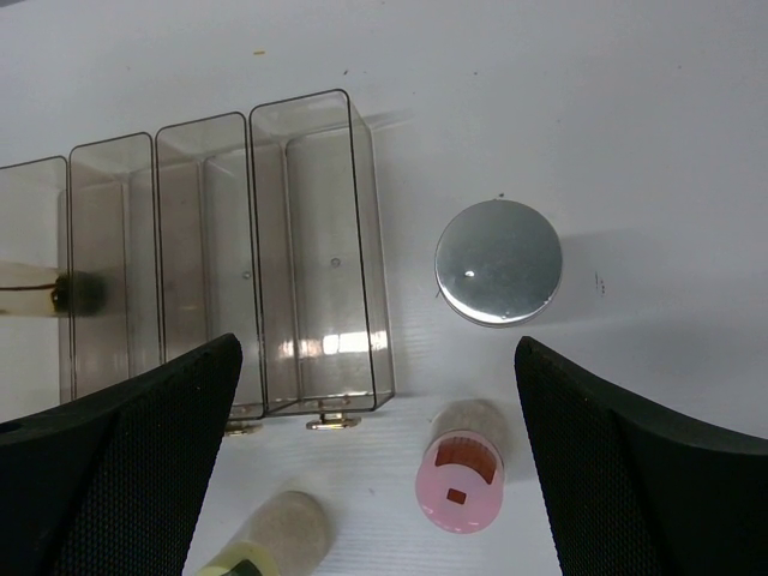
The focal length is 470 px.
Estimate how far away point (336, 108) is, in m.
0.375
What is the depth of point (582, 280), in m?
0.345
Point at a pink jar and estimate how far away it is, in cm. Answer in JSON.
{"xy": [459, 483], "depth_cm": 24.7}
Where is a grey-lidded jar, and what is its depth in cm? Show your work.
Pixel: (498, 259)
Edge pixels: (470, 321), (527, 206)
Size in the image = √((527 − 470)² + (321 − 206)²) = 128 px
Actual size ≈ 5.8 cm
Distance from the camera = focal length × actual size / size in the image = 470 × 5.8 / 128 = 21.3 cm
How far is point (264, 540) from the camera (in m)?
0.306
